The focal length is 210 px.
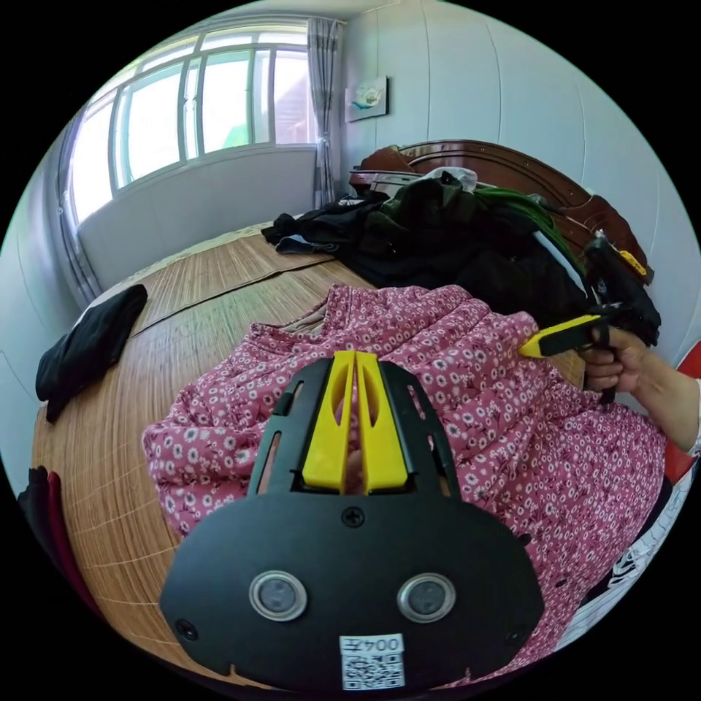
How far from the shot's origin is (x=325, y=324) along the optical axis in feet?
1.181

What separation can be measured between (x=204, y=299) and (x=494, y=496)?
731 mm

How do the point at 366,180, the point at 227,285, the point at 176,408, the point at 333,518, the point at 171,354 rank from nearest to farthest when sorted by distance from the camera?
the point at 333,518, the point at 176,408, the point at 171,354, the point at 227,285, the point at 366,180

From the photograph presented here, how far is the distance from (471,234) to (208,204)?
2.089 metres

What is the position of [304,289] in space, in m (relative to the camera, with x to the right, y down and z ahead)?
(-0.124, -0.175, 0.504)

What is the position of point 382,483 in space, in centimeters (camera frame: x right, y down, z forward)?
(1.0, 4.2, 6.1)

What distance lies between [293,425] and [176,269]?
3.664 feet

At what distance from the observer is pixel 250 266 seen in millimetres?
620

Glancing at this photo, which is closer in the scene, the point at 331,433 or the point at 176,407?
the point at 331,433

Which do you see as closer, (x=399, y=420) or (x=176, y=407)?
(x=399, y=420)

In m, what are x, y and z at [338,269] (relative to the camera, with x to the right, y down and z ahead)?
(-0.042, -0.271, 0.594)

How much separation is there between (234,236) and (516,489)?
1461 mm

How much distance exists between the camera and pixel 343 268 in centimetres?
59.9

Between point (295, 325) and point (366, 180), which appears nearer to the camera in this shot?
point (295, 325)

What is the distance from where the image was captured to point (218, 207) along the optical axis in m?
1.336

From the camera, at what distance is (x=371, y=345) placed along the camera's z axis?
263 mm

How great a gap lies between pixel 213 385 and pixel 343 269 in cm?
49.2

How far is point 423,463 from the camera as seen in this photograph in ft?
0.214

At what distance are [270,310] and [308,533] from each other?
0.463m

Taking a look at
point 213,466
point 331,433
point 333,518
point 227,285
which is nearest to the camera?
point 333,518

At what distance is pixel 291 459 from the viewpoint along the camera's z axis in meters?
0.065

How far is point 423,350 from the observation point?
0.233 m

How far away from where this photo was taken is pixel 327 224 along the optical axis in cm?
61.6
